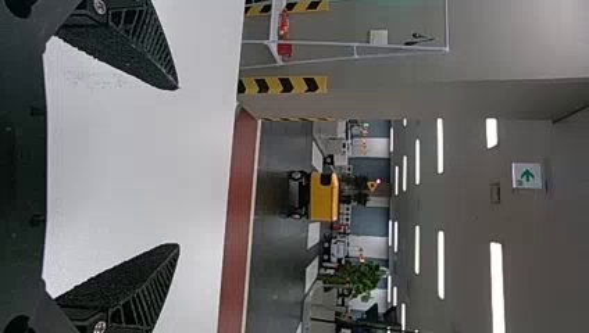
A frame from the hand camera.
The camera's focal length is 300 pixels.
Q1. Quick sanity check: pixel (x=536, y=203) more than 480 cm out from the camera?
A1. nope

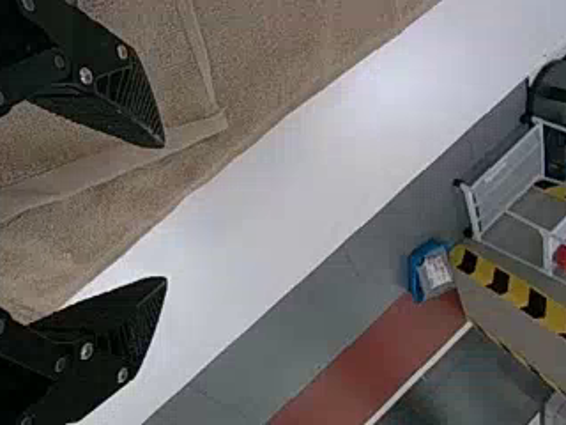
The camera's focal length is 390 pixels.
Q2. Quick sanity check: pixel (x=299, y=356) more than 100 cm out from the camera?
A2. yep

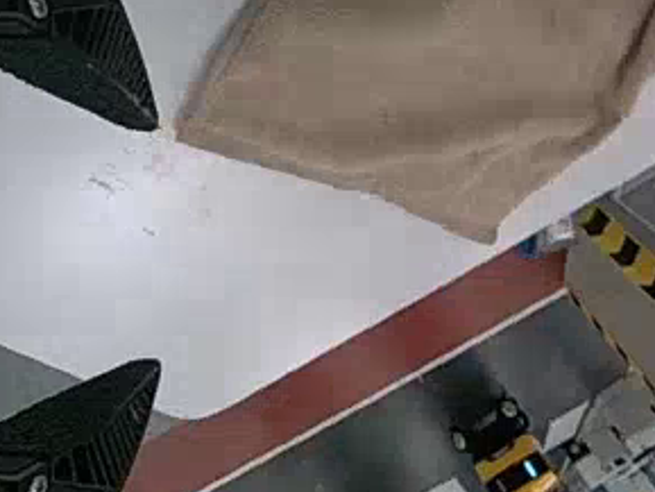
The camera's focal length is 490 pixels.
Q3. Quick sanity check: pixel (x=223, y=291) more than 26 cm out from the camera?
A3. yep

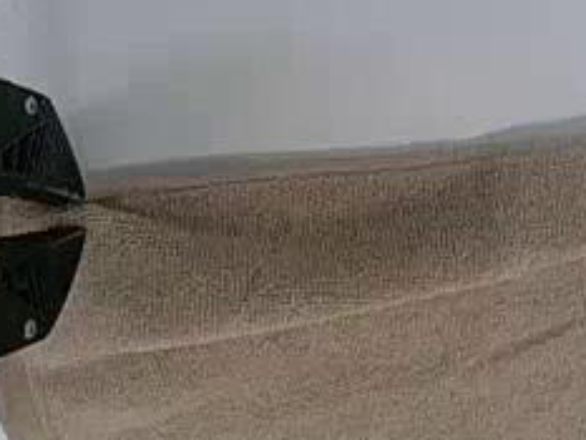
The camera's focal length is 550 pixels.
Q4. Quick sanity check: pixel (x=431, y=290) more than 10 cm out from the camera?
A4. yep

